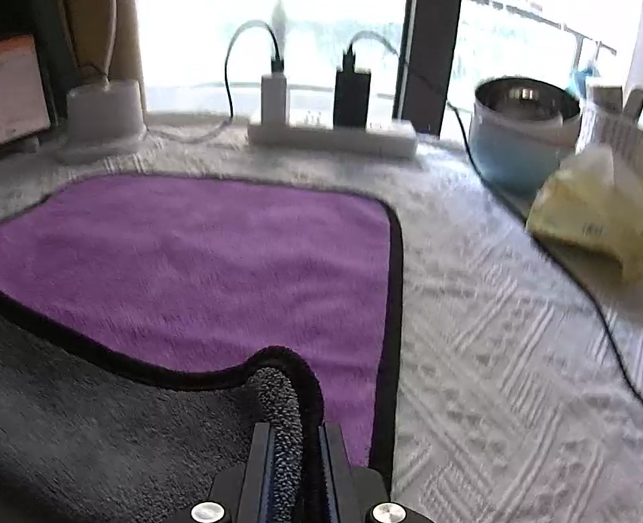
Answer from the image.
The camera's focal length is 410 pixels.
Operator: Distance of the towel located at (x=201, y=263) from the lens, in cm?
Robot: The camera sees the towel located at (x=201, y=263) at a depth of 24.2 centimetres.
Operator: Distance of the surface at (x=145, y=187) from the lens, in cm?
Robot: The camera sees the surface at (x=145, y=187) at a depth of 33.2 centimetres.
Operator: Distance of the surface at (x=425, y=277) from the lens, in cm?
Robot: The camera sees the surface at (x=425, y=277) at a depth of 25.7 centimetres.
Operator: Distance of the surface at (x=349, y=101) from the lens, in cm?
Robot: The camera sees the surface at (x=349, y=101) at a depth of 43.1 centimetres.
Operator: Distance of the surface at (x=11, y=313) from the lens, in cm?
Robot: The camera sees the surface at (x=11, y=313) at a depth of 17.9 centimetres.
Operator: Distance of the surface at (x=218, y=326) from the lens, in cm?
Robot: The camera sees the surface at (x=218, y=326) at a depth of 19.9 centimetres.
